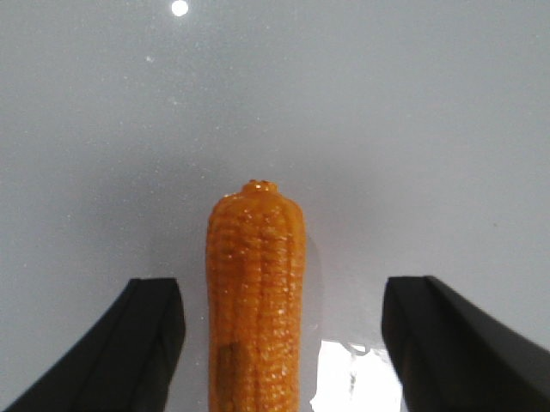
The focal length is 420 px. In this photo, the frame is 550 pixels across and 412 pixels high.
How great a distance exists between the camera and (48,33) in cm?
23.1

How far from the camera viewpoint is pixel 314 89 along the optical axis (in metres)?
0.226

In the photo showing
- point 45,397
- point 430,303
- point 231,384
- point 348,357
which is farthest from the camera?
point 348,357

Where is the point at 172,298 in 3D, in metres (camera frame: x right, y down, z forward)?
(-0.024, 0.025, 0.103)

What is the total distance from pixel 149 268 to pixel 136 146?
0.211 ft

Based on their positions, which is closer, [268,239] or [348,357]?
[268,239]

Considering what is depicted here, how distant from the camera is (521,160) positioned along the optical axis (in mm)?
221

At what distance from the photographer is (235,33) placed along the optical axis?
230 mm

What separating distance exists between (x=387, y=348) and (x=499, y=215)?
14.2 cm

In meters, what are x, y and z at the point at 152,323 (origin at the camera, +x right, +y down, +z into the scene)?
(-0.026, 0.027, 0.091)

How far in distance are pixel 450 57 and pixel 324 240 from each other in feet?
0.390

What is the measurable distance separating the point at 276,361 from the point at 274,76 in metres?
0.142

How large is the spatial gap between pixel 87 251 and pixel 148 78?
3.80 inches

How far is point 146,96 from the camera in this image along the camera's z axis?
22.7 centimetres

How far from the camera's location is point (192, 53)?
0.229m

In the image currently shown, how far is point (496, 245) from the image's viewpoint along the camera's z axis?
0.217 metres

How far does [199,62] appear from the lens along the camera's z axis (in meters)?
0.228

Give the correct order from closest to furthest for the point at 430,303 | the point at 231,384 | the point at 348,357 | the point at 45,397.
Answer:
the point at 45,397 < the point at 430,303 < the point at 231,384 < the point at 348,357

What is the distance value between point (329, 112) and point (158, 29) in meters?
0.103

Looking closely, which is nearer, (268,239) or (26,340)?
(268,239)

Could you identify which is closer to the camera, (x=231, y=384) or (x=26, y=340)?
(x=231, y=384)

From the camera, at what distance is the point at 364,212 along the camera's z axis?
0.719 ft

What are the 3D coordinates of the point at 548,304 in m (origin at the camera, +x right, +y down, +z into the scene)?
(0.138, 0.054, 0.213)
